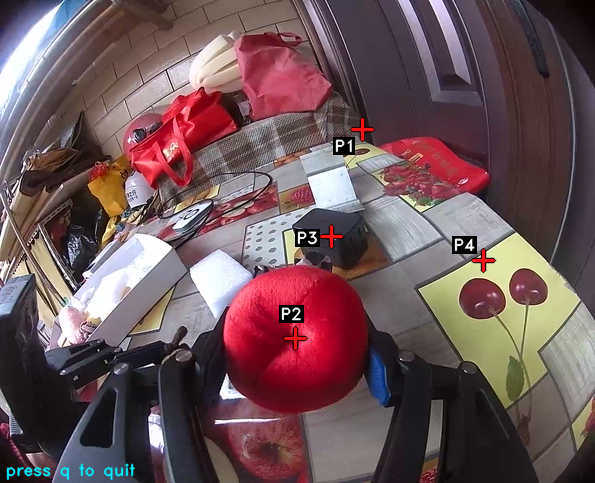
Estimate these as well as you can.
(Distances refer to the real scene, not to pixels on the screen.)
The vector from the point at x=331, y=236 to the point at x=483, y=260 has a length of 0.138 metres.
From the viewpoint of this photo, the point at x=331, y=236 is 0.193 metres away.
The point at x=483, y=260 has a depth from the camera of 0.144 metres.
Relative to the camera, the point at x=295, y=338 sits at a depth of 0.083 metres.
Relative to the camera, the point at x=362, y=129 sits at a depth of 0.620 metres.
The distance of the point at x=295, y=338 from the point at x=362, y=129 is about 0.712 metres.
